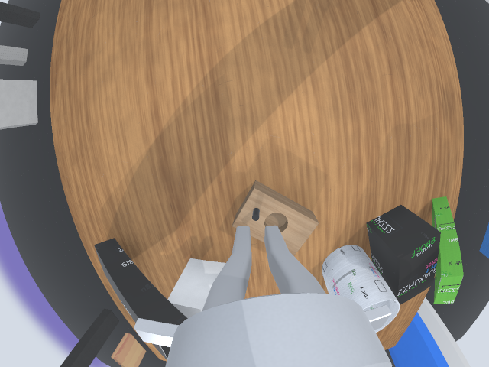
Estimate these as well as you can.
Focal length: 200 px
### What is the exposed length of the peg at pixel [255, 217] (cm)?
1.7 cm.

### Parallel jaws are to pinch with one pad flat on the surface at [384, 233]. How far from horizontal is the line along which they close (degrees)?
0°.

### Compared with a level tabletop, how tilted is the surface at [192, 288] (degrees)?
90°.

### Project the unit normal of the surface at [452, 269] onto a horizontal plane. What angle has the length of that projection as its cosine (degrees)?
0°.

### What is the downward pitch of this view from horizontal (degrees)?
74°.

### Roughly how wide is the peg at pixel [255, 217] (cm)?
0.7 cm.

